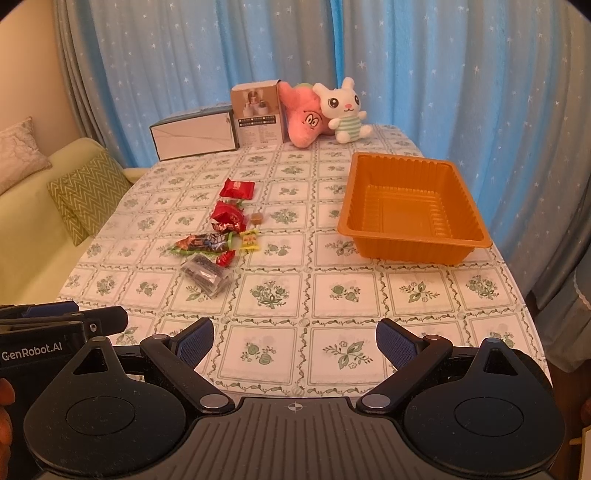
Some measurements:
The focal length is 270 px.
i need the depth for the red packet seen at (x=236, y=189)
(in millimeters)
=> ~544 millimeters.
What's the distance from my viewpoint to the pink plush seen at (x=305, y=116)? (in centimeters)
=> ~70.4 centimeters.
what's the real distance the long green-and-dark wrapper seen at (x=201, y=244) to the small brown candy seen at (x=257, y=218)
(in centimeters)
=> ~10.9 centimeters.
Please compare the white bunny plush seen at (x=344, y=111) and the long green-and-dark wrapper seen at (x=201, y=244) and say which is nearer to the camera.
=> The long green-and-dark wrapper.
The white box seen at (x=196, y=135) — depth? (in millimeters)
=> ~731 millimeters.
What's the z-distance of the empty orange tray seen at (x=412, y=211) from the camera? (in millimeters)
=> ~470 millimeters.
